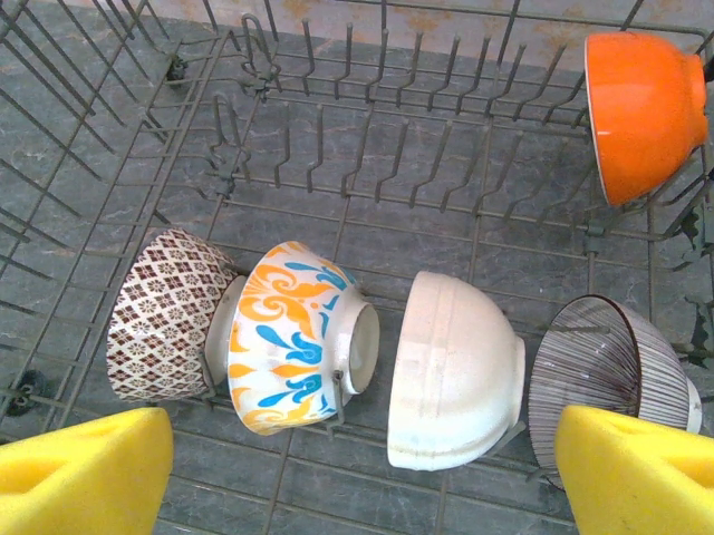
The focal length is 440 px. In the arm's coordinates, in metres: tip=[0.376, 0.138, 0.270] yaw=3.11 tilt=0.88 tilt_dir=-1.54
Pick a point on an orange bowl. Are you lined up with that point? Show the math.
Orange bowl: at (645, 86)
Where the gripper would land if lowered straight down: (381, 447)
Error right in the picture ≈ 0.160 m
Error up in the picture ≈ 0.194 m
Picture right, in the arm's axes = (cos(yaw), sin(yaw)) = (cos(3.11), sin(3.11)) = (-1.000, 0.032)
Picture up, in the arm's axes = (-sin(yaw), cos(yaw)) = (-0.032, -1.000)
Move = error right × picture right + error up × picture up = 0.160 × (-1.000, 0.032) + 0.194 × (-0.032, -1.000) = (-0.166, -0.189) m
New position = tip + move = (0.376, 0.138) + (-0.166, -0.189) = (0.210, -0.051) m
Distance to move = √((-0.166)² + (-0.189)²) = 0.252 m
Lined up (within 0.02 m)? 0.252 ≥ 0.02, so no
